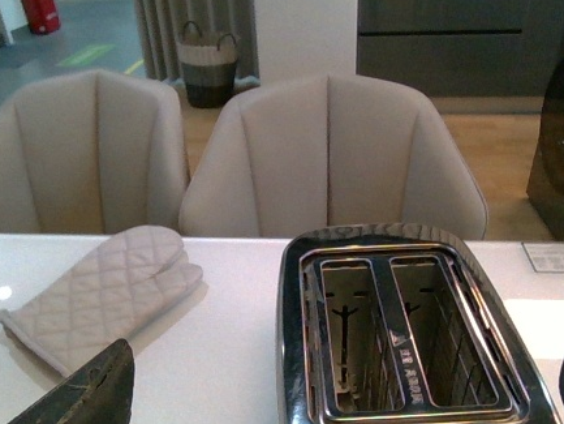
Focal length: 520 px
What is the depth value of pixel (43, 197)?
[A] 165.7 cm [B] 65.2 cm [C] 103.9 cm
[C] 103.9 cm

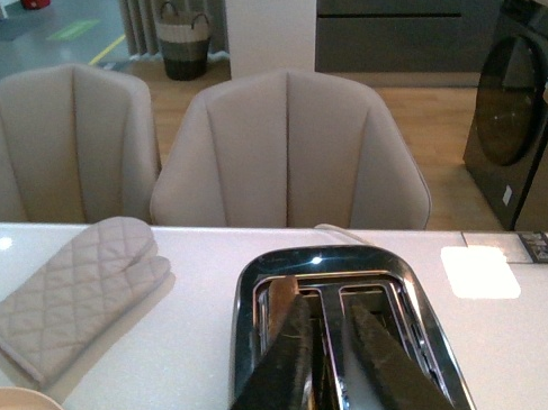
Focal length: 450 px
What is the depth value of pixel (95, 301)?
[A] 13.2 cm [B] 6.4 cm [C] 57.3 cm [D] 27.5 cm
[C] 57.3 cm

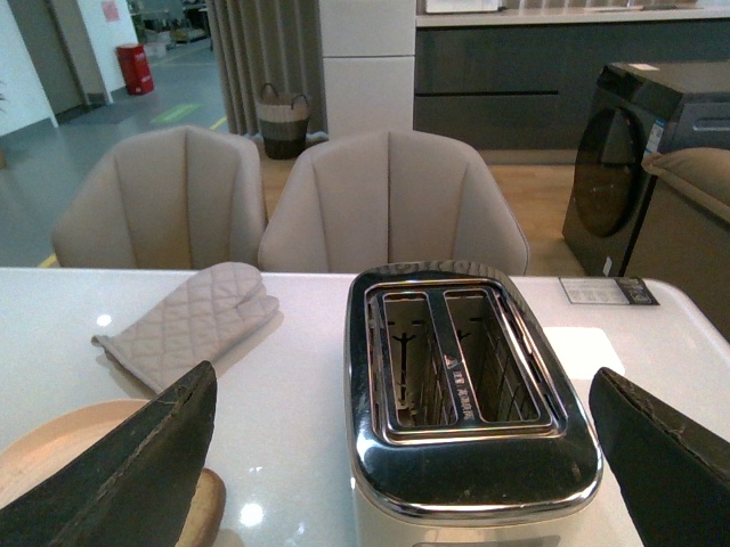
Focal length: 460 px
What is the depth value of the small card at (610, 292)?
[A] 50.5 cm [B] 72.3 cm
[B] 72.3 cm

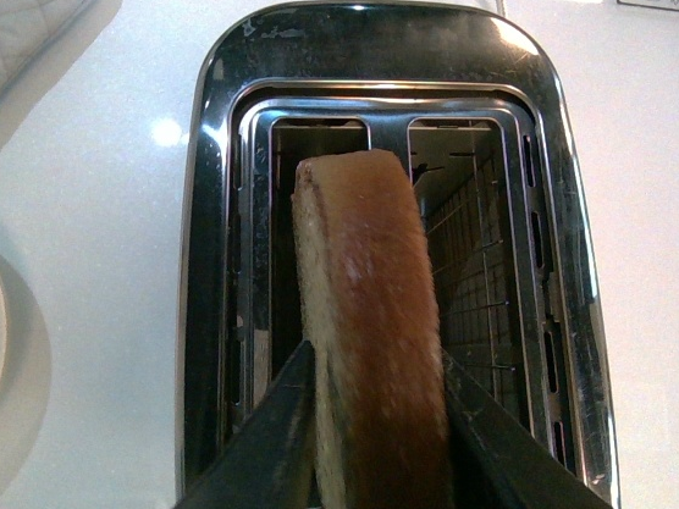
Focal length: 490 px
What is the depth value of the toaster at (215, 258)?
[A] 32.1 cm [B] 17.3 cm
[B] 17.3 cm

